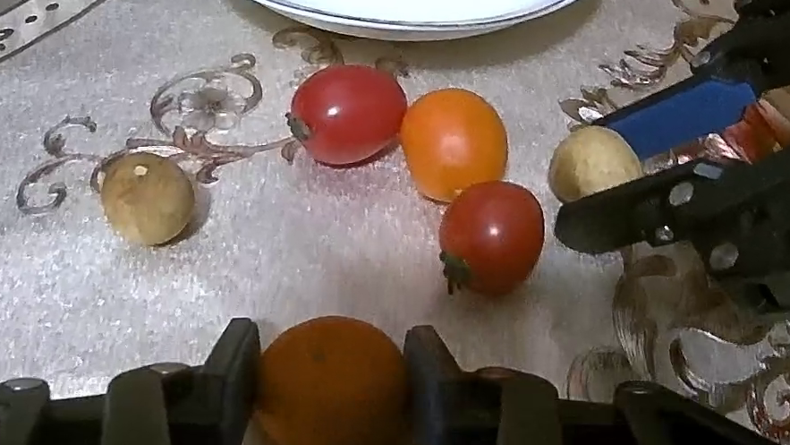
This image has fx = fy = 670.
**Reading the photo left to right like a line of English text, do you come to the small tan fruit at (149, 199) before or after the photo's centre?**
before

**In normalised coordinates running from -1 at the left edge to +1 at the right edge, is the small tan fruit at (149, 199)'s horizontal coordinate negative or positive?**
negative

